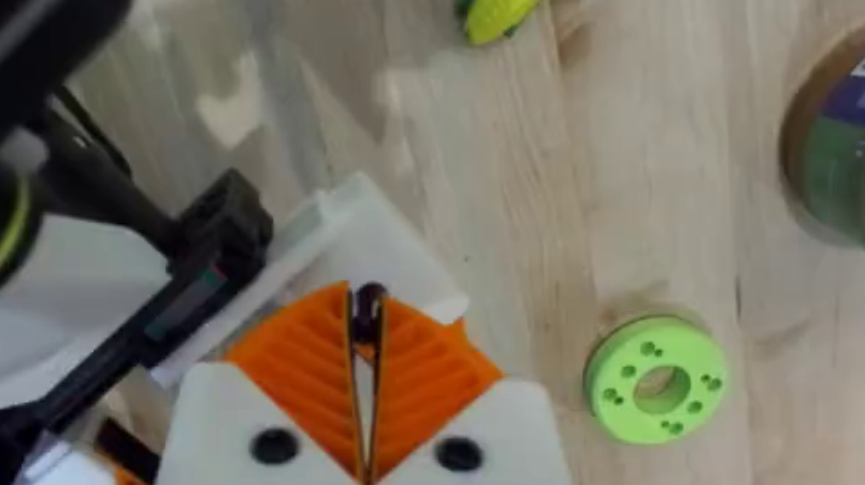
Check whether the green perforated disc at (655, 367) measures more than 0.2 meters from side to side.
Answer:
no
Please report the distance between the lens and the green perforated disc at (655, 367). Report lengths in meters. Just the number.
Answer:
0.441
